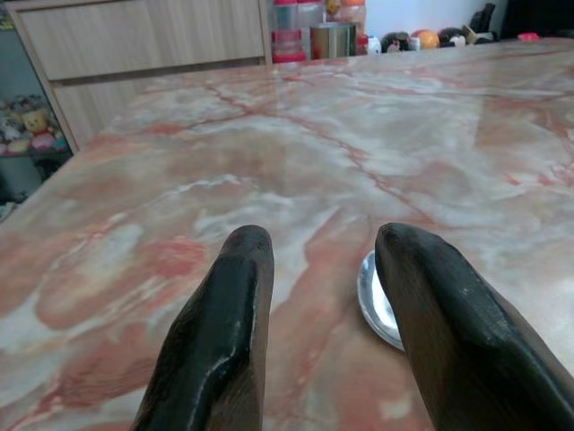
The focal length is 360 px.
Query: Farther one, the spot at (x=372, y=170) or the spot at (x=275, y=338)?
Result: the spot at (x=372, y=170)
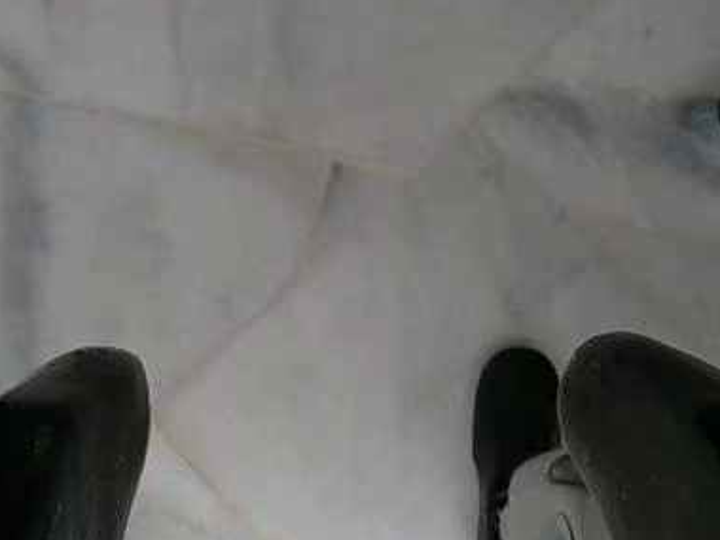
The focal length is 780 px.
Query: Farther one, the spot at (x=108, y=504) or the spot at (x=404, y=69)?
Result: the spot at (x=404, y=69)
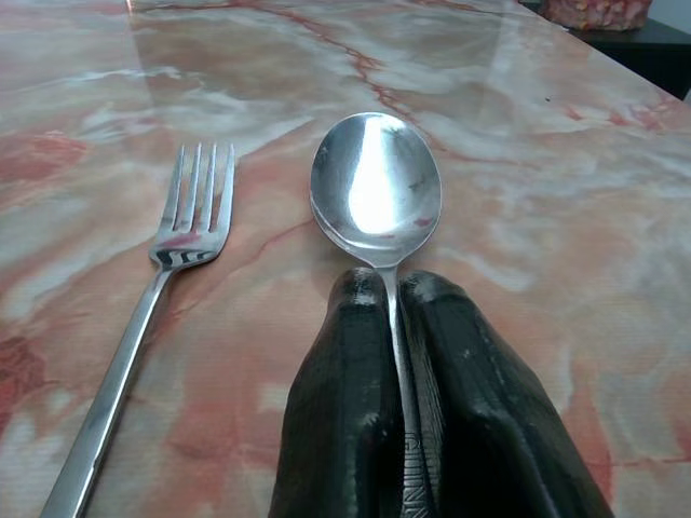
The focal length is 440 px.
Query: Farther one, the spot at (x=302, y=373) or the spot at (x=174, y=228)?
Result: the spot at (x=174, y=228)
